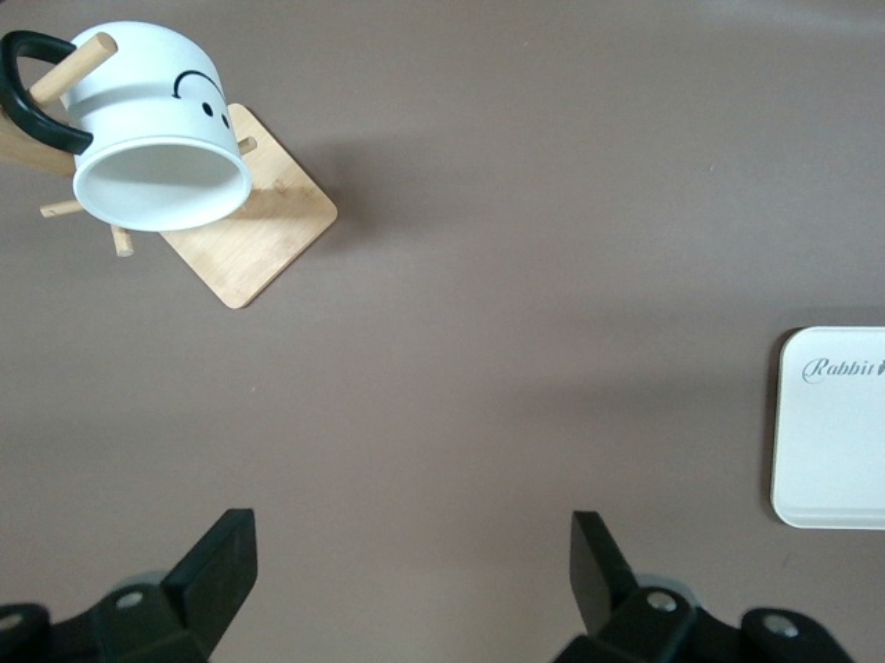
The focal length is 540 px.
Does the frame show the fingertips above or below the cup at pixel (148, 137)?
Below.

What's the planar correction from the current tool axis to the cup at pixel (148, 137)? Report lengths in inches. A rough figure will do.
6 inches left, then 6 inches up.

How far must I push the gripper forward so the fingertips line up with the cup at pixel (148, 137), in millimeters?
About 125 millimeters.

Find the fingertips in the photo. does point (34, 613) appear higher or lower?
Lower.

